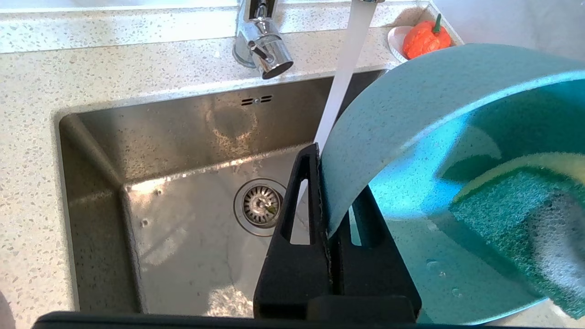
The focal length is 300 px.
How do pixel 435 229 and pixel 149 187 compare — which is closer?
pixel 435 229

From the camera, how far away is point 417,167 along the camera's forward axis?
164mm

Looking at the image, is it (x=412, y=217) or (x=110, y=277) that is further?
(x=110, y=277)

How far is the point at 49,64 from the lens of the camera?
35.4 cm

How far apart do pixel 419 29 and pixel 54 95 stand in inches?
21.30

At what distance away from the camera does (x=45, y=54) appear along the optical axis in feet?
1.177

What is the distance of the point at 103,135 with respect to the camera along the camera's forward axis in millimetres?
384

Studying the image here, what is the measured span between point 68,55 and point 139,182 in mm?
216

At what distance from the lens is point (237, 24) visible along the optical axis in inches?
15.22

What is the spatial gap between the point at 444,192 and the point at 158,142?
0.397 m

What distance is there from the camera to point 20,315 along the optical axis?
0.803 feet

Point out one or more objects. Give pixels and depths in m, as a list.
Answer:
- orange-red fruit (425,38): 0.495 m

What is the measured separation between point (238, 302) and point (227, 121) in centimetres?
28.7

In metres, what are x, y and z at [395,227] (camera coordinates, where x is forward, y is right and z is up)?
(0.179, 0.062, -0.035)

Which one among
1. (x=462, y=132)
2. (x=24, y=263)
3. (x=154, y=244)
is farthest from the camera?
(x=154, y=244)

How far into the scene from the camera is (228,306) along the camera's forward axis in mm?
466

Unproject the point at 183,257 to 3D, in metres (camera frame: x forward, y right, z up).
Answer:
(0.478, -0.176, -0.143)

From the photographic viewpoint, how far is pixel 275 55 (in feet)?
1.190
